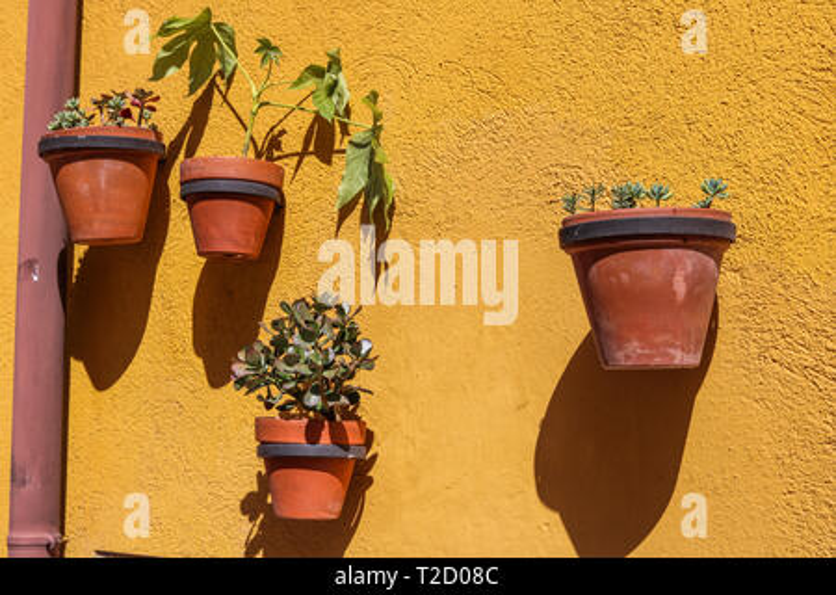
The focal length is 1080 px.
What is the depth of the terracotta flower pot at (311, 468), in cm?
239.1
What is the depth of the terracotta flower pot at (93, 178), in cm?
259.4
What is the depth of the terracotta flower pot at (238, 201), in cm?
254.3
